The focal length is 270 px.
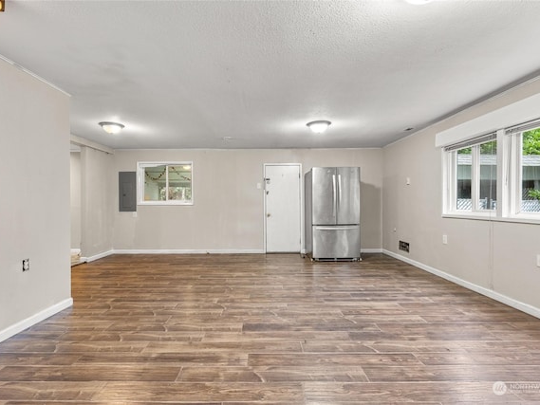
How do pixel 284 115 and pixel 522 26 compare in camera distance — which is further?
pixel 284 115

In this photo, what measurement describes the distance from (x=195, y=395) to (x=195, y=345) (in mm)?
554

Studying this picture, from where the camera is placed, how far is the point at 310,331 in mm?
2309

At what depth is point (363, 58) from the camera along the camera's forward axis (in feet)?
7.35

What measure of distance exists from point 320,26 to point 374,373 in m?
2.27

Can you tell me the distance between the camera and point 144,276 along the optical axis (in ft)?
13.2

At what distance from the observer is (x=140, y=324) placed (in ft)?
7.85

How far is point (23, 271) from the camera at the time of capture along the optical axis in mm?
2267

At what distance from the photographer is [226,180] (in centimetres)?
592

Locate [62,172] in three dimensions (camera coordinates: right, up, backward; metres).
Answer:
(-2.15, 0.31, -2.73)

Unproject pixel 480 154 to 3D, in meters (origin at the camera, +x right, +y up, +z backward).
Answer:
(2.61, 0.60, -3.50)

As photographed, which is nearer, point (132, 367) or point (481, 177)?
point (132, 367)

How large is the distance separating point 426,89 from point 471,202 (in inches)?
68.4

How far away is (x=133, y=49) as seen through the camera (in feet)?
6.67

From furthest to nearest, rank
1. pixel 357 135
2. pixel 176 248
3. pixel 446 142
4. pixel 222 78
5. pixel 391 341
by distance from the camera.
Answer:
pixel 176 248 > pixel 357 135 > pixel 446 142 > pixel 222 78 > pixel 391 341

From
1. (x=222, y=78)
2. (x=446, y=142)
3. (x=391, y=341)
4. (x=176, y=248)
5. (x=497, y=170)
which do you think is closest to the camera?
(x=391, y=341)

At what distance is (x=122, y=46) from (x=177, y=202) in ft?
13.8

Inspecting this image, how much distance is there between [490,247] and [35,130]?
190 inches

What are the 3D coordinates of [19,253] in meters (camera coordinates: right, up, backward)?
(-2.13, -0.44, -2.23)

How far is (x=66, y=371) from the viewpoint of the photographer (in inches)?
67.5

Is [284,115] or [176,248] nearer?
[284,115]

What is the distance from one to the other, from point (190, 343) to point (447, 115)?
4.13 m

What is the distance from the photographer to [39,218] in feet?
8.02
